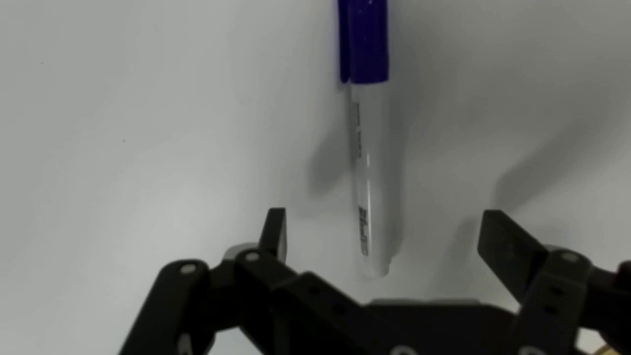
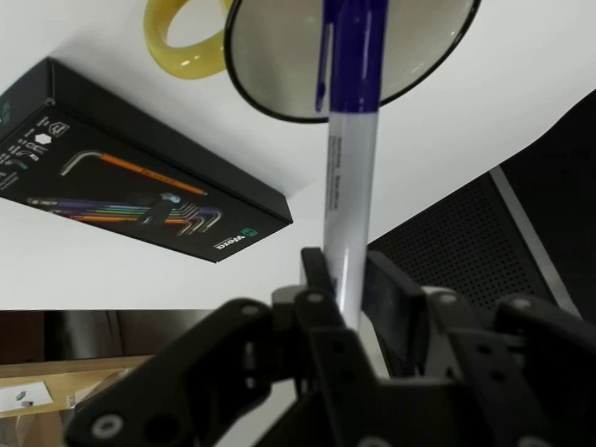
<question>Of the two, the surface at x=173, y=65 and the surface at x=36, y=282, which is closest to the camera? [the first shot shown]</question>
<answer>The surface at x=173, y=65 is closest.</answer>
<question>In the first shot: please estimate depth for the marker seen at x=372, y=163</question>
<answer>0.168 metres from the camera.</answer>
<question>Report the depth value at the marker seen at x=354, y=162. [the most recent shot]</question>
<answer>Approximately 0.145 metres.</answer>
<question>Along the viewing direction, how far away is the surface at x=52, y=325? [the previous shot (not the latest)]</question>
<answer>Its depth is about 0.234 metres.</answer>
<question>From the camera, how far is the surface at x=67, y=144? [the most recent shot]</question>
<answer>Roughly 0.257 metres.</answer>
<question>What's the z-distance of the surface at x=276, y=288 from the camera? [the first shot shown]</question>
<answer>Depth: 0.093 metres.</answer>
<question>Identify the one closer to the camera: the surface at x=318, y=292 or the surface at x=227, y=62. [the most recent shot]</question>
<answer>The surface at x=318, y=292 is the nearer one.</answer>
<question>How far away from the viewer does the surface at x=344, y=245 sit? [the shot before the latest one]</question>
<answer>It's roughly 0.189 metres from the lens.</answer>
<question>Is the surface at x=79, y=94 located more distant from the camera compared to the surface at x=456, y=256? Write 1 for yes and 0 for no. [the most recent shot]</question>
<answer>0</answer>
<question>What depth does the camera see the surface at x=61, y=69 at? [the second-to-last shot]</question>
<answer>The depth is 0.166 metres.</answer>
